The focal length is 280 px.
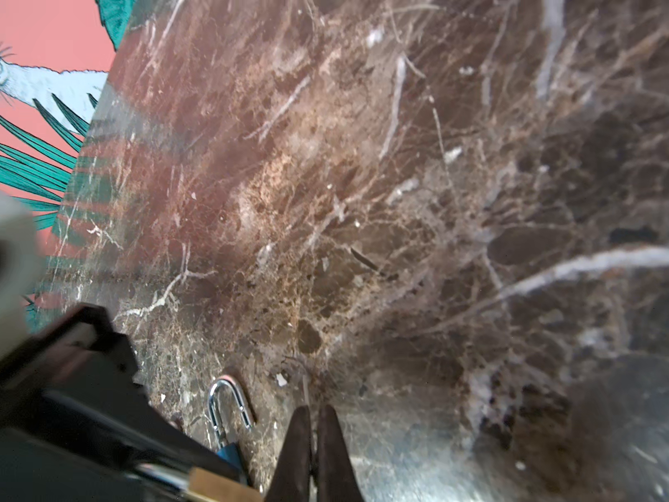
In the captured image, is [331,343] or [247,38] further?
[247,38]

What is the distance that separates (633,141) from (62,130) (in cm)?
71.1

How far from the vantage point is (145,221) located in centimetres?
27.9

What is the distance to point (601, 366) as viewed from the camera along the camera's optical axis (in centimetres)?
8.5

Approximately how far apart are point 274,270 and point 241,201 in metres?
0.056

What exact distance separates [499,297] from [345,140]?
3.66 inches

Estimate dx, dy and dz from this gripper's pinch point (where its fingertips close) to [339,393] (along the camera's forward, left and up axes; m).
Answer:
(0.038, -0.011, -0.009)

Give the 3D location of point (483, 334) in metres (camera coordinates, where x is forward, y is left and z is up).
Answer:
(0.101, -0.051, -0.027)

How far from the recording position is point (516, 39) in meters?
0.105

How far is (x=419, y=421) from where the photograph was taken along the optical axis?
110 millimetres

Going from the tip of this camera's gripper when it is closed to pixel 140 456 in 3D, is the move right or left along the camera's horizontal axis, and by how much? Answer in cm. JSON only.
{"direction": "left", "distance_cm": 6.3}

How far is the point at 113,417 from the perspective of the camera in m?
0.093

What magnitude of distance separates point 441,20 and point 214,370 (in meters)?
0.218

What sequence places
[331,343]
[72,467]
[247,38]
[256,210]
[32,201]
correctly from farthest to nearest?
1. [32,201]
2. [247,38]
3. [256,210]
4. [331,343]
5. [72,467]

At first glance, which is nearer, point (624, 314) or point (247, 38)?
point (624, 314)

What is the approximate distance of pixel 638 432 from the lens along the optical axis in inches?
3.14

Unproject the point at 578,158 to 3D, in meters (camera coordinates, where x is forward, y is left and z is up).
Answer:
(0.093, -0.073, 0.026)

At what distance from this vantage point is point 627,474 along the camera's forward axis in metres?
0.080

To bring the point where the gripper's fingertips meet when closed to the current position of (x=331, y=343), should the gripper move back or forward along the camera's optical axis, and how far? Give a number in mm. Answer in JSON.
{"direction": "forward", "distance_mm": 43}

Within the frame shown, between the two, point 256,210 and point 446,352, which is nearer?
point 446,352

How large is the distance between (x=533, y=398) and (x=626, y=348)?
0.027 metres

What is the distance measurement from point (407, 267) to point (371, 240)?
2.0cm

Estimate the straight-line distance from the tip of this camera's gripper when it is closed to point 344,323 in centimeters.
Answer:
4.8

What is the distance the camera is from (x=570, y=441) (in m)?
0.087

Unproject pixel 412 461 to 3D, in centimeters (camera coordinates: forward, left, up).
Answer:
(11.0, -3.0, -7.7)

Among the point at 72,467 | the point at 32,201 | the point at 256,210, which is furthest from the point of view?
the point at 32,201

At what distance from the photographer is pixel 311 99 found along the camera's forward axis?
15.8 cm
